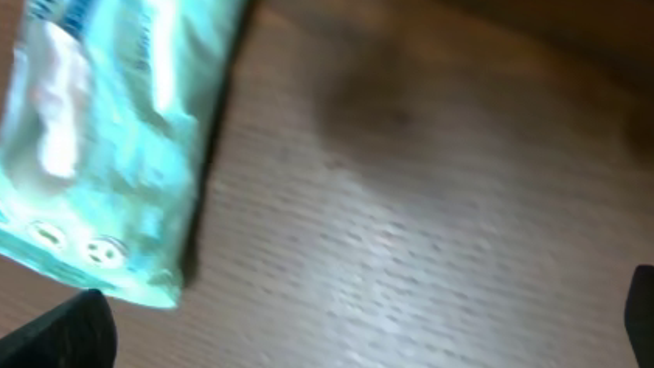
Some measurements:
Would you say the crinkled turquoise plastic packet is left or right of the gripper?

To bring the tool in line with the crinkled turquoise plastic packet, nudge it left.

Along the gripper's forward direction, how far do the fingertips have left to the crinkled turquoise plastic packet in centimetres? Round it.

The approach depth from the fingertips to the crinkled turquoise plastic packet is about 4 centimeters.

